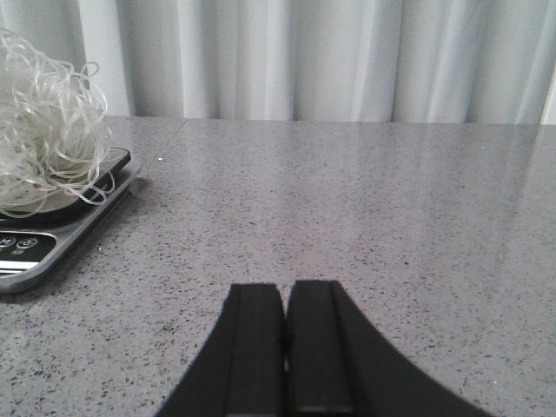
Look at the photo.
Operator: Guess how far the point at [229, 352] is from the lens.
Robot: 7.9 cm
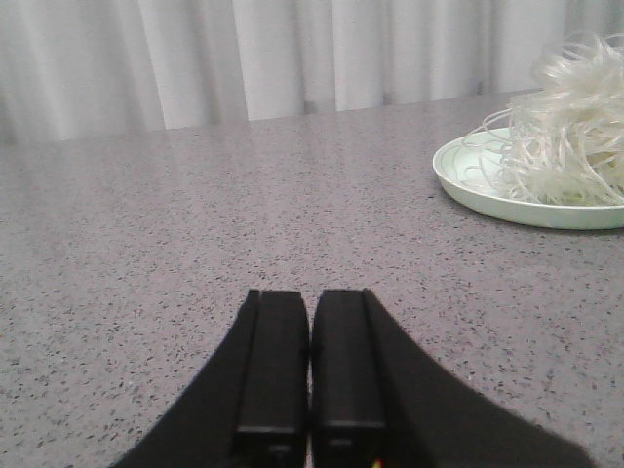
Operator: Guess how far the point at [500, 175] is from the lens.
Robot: 39.5 cm
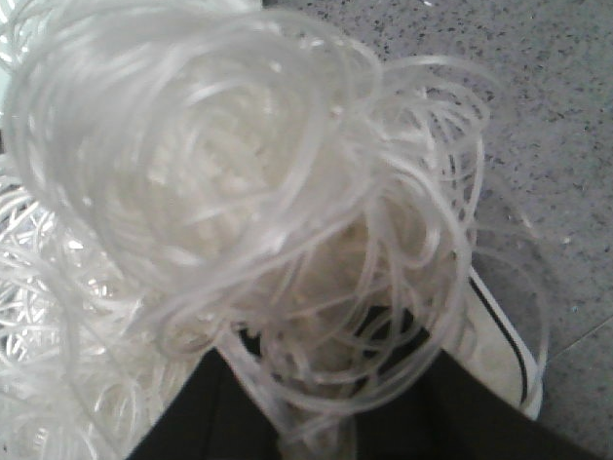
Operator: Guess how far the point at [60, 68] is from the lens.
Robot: 12.8 cm
